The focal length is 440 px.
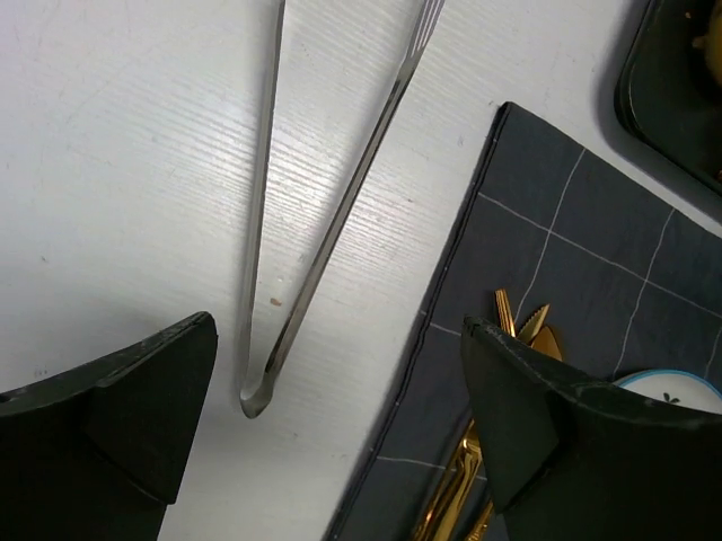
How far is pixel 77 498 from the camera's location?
0.076 metres

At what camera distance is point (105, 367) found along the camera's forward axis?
9.5 centimetres

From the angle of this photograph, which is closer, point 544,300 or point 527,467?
point 527,467

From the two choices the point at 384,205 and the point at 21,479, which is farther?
the point at 384,205

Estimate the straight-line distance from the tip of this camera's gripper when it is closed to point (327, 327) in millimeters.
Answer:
111

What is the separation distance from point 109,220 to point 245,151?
7.7 centimetres

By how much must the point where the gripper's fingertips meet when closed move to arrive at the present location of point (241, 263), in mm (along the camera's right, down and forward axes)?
(-55, -23, 93)

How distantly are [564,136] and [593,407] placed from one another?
277mm

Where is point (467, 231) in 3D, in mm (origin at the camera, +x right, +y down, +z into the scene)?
(73, -27, 281)

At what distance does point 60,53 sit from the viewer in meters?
0.211

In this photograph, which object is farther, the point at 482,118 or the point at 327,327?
the point at 482,118

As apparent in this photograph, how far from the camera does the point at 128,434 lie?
0.092m

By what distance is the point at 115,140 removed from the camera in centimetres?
22.0

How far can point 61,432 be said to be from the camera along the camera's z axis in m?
0.072

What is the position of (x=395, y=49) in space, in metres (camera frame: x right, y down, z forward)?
(0.025, -0.134, 0.261)

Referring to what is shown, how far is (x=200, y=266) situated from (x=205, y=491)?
125mm

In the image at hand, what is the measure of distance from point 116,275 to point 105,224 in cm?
2.6

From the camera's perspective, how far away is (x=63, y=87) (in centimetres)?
21.2

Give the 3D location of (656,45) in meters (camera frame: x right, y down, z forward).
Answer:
(0.223, -0.169, 0.322)

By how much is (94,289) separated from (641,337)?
370 millimetres

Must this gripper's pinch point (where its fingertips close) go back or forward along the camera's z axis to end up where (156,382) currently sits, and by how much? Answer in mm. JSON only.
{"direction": "back", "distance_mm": 45}

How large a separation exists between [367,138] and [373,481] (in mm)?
208

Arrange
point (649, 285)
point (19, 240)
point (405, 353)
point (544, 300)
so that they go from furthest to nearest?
1. point (649, 285)
2. point (544, 300)
3. point (405, 353)
4. point (19, 240)

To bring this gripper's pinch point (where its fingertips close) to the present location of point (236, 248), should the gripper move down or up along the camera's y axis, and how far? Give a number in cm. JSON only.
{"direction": "up", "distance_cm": 3.1}

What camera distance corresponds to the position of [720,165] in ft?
1.148

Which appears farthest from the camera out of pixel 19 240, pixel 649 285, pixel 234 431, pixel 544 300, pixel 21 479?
pixel 649 285

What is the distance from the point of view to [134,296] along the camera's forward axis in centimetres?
22.8
